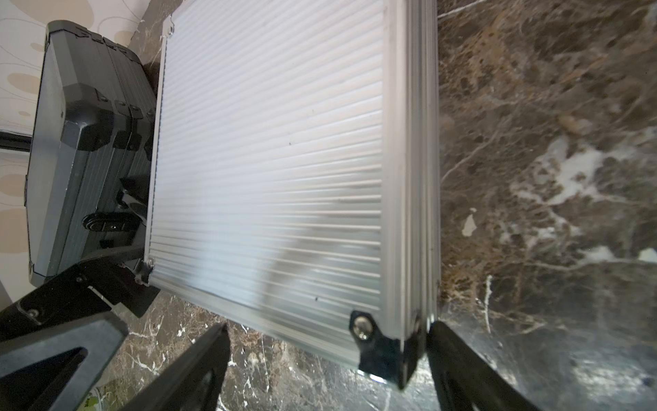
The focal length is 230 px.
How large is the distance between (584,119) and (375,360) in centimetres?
13.3

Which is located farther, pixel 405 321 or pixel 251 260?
pixel 251 260

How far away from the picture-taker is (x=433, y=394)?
134mm

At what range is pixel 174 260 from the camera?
16.2cm

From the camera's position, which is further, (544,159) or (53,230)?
(53,230)

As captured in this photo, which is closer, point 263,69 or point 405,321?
point 405,321

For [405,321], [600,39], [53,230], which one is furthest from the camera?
[53,230]

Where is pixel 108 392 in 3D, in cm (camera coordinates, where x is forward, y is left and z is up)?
(45.7, 43.9, -34.6)

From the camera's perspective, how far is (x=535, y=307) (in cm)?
11.1

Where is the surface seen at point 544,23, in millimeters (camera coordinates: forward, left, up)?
(112, -105, 82)

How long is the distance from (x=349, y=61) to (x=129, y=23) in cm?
58.5

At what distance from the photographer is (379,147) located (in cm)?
8.5

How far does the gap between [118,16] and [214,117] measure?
504 millimetres

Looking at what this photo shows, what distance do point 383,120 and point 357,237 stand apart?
4.1 centimetres

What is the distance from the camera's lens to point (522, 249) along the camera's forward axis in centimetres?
11.5

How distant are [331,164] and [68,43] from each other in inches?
16.37

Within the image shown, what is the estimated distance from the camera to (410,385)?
0.142m

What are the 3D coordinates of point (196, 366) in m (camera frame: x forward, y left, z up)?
(0.073, 0.042, -0.048)

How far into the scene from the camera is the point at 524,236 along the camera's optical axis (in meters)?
0.115

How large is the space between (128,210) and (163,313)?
148mm

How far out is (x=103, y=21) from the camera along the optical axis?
0.424 metres

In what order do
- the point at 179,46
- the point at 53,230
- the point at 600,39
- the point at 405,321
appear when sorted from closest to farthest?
the point at 405,321 < the point at 600,39 < the point at 179,46 < the point at 53,230

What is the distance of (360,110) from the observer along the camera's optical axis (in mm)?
90
